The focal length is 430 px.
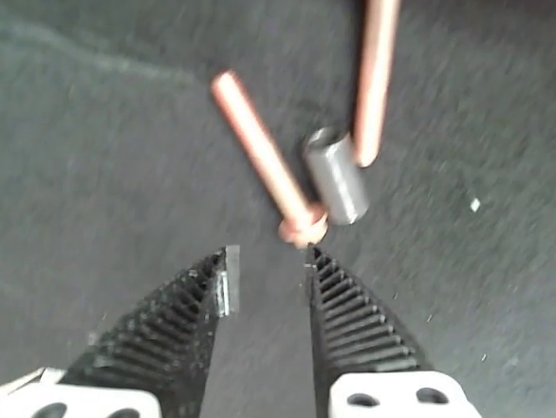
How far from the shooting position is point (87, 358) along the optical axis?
8.2 cm

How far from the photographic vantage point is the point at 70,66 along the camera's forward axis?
0.462ft

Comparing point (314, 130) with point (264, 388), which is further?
point (264, 388)

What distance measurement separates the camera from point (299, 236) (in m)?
0.167

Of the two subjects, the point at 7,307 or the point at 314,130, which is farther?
the point at 7,307

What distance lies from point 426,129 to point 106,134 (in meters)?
0.110

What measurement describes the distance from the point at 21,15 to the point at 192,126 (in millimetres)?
62

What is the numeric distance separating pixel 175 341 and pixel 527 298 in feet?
0.505

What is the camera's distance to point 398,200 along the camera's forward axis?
157mm

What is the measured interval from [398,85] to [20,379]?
0.828 ft

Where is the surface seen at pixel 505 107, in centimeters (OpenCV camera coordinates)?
(7.1, -3.2, 13.6)

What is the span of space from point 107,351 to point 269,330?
127 millimetres

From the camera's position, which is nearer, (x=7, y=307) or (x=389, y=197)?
(x=389, y=197)

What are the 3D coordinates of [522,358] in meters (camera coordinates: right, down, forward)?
(0.113, 0.069, 0.203)

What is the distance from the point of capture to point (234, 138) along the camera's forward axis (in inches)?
5.94

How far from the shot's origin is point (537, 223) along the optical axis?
15.9cm

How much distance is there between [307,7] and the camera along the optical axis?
0.123m

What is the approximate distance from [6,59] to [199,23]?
69 mm

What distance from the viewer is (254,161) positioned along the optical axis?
153 millimetres

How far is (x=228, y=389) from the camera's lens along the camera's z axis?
0.763ft

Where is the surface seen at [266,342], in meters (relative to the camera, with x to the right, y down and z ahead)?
(-0.006, 0.064, 0.210)
